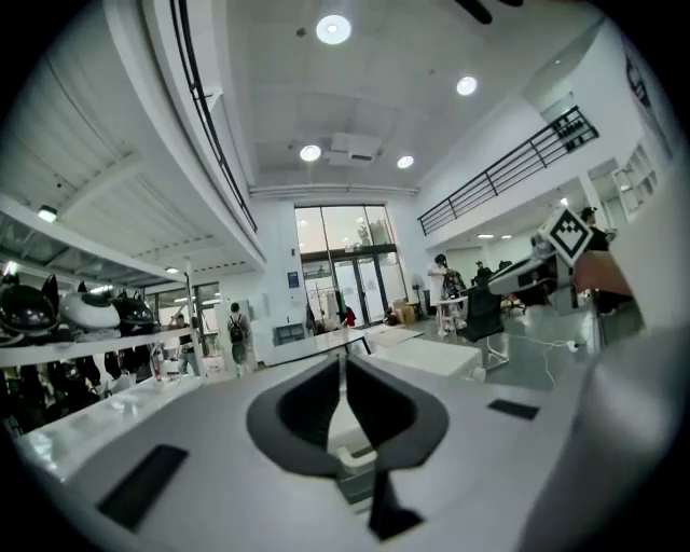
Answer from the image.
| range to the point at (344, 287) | 5.1 m. |
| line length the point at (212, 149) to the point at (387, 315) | 5.6 m. |
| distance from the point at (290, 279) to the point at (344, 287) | 1.7 m. |
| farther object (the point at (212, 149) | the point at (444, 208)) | The point at (444, 208). |
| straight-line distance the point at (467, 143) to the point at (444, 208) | 2.3 m. |
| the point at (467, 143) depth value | 3.4 m. |
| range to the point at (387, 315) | 5.0 m. |
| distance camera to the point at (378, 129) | 3.8 m. |
